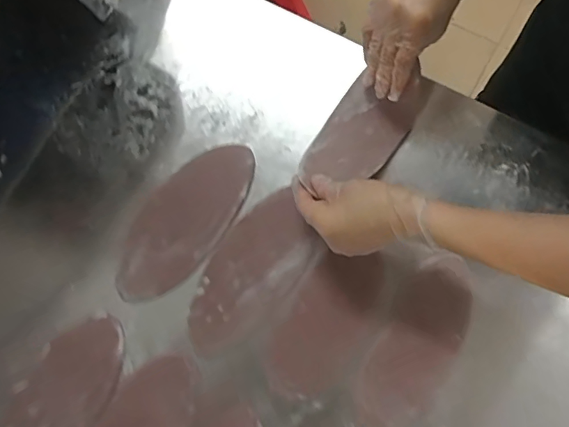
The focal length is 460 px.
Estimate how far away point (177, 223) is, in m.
0.514
